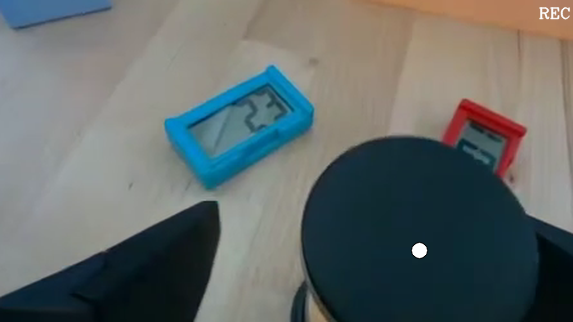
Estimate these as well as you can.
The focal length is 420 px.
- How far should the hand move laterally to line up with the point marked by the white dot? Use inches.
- 0.4 inches to the right.
